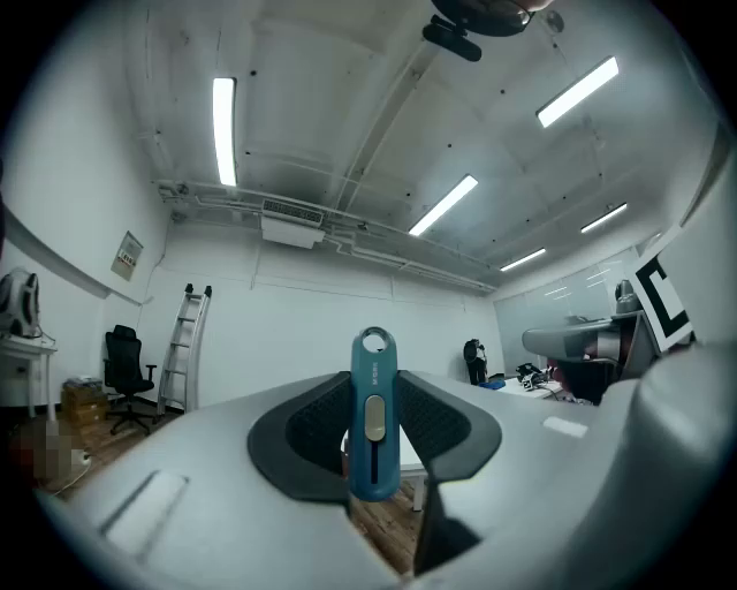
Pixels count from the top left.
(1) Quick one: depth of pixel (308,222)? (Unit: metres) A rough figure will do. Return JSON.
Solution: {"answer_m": 9.4}
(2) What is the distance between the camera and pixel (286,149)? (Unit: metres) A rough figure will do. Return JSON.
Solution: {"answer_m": 6.8}
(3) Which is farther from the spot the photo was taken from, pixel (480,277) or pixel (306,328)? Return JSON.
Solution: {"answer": "pixel (480,277)"}
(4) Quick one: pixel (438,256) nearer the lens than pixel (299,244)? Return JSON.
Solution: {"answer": false}
